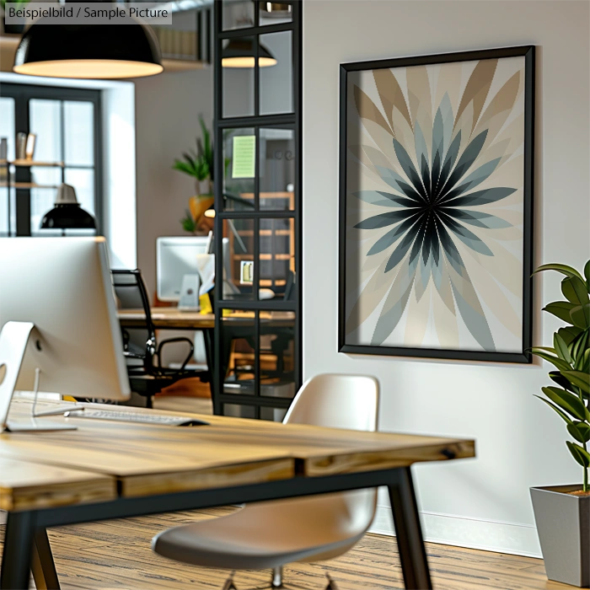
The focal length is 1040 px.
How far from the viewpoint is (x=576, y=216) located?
3951 millimetres

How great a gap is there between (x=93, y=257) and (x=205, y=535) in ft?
2.66

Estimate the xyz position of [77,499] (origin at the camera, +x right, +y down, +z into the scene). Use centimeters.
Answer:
(-38, 36, 182)

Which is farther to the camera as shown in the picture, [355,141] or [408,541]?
[355,141]

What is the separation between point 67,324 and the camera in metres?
2.43

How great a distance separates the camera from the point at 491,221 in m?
4.18

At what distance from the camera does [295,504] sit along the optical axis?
9.38 ft

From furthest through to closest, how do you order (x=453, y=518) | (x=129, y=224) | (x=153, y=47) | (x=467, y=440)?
1. (x=129, y=224)
2. (x=453, y=518)
3. (x=153, y=47)
4. (x=467, y=440)

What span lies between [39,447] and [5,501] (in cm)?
46

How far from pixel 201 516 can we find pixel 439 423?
1.19 metres

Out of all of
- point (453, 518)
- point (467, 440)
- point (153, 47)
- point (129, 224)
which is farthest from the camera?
point (129, 224)

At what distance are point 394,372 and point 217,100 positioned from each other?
5.34 ft

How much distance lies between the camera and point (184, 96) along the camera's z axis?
9.78 m

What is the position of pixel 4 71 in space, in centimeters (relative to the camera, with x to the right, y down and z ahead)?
(-244, -188, 872)

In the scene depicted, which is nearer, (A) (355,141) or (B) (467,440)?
(B) (467,440)

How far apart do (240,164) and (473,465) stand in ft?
5.90

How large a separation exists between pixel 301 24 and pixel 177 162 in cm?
495

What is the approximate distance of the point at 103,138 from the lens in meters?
9.70

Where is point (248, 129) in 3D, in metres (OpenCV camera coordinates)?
(-0.22, -0.79, 4.95)

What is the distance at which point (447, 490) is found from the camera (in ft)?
14.3

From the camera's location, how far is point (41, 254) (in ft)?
7.97

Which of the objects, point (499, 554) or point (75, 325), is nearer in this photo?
point (75, 325)

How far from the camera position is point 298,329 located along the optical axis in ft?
15.5
